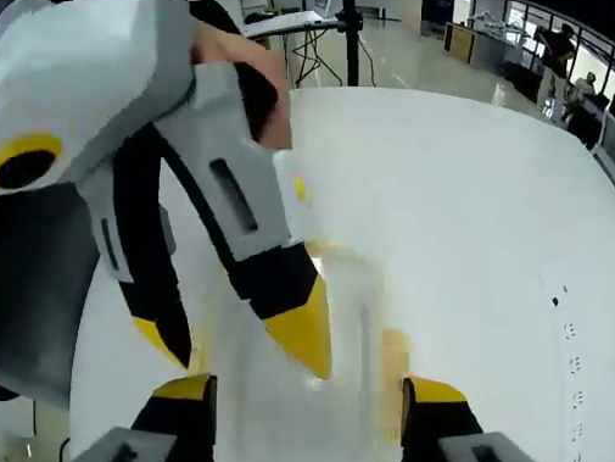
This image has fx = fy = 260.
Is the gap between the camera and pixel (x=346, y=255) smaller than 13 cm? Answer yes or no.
No
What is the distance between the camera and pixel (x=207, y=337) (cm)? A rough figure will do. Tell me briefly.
Looking through the camera, pixel (x=207, y=337) is about 21 cm away.
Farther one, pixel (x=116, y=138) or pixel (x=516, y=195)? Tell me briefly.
Of pixel (x=116, y=138) and pixel (x=516, y=195), the camera is farther from pixel (x=516, y=195).
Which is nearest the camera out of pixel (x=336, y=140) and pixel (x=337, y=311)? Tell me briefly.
Between pixel (x=336, y=140) and pixel (x=337, y=311), the one closer to the camera is pixel (x=337, y=311).
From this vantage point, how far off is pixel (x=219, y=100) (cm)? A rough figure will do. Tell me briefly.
The z-distance from the camera to pixel (x=219, y=100) is 7 cm.
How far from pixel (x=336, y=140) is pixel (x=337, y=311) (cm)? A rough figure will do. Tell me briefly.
The straight-line distance between pixel (x=337, y=311) and pixel (x=336, y=140) is 25 cm.
